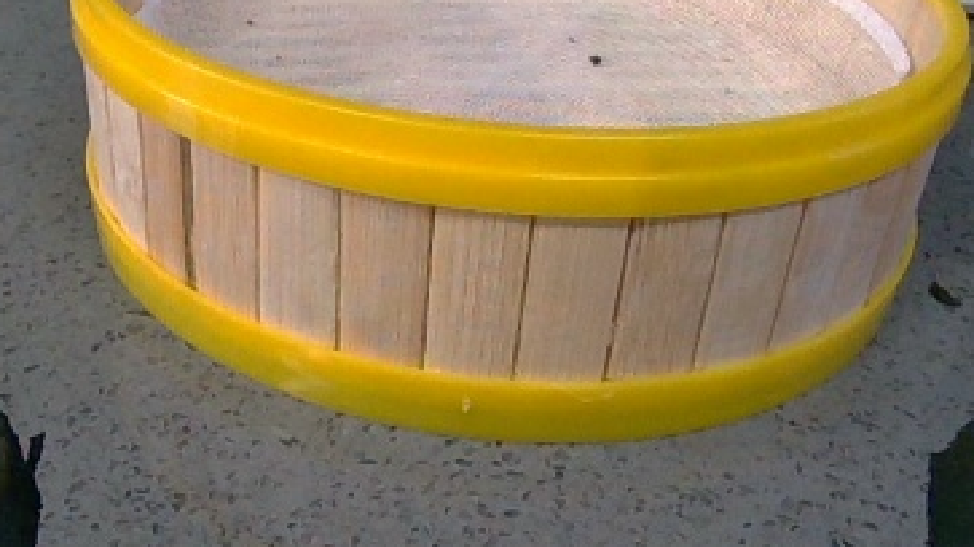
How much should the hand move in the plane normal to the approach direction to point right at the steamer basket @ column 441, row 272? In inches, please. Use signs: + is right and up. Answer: (0.1, -1.2)
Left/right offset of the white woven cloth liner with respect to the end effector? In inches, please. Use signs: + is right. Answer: 1.9
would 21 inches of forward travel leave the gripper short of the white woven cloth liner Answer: nope
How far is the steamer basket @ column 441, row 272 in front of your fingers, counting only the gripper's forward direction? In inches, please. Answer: 3.5
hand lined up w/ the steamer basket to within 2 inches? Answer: yep
